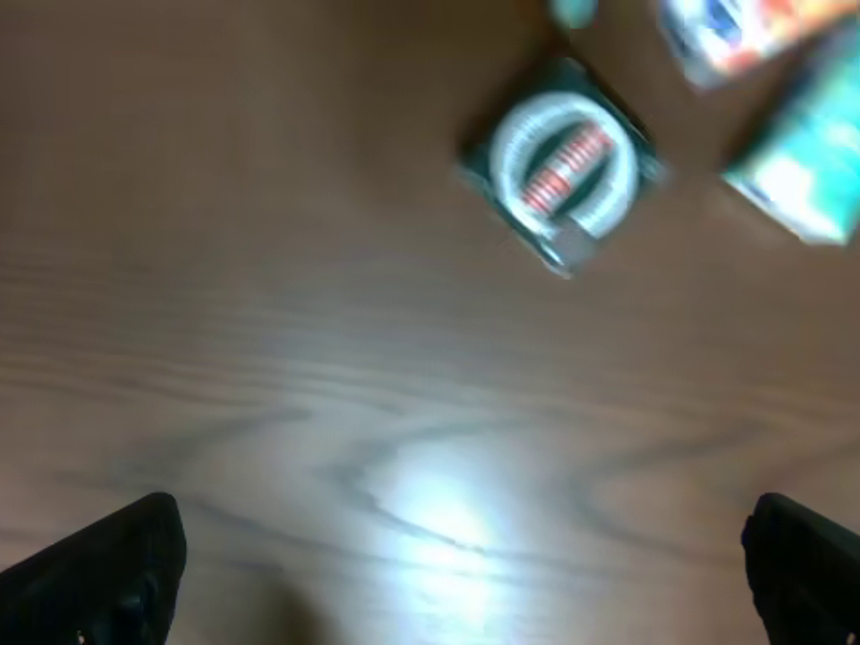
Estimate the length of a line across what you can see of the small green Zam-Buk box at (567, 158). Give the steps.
True size ≈ 6.3 cm
Edge pixels: (506, 218), (621, 108)
Size in pixels = √((621 - 506)² + (218 - 108)²) = 159 px
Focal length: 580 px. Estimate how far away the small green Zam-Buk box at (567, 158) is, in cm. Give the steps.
Distance from the camera = focal length · true size / size in pixels = 580 · 6.3 / 159 = 23.0 cm
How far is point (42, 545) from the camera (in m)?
0.277
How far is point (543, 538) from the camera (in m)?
0.292
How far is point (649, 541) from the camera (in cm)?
29.5
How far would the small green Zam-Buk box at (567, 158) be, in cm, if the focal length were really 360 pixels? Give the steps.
Distance from the camera = focal length · true size / size in pixels = 360 · 6.3 / 159 = 14.3 cm
